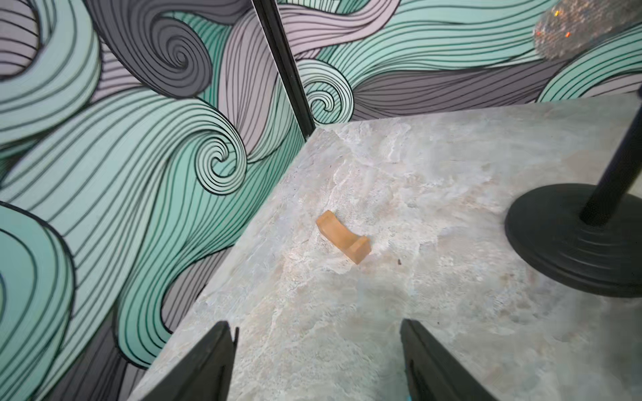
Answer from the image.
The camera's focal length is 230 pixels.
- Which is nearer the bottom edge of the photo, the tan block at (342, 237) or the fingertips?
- the fingertips
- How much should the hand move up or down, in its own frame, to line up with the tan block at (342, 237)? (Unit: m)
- 0.079 m down
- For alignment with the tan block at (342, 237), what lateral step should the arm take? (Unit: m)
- 0.034 m to the right
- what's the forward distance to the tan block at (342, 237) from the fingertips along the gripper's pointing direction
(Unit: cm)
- 17.8 cm
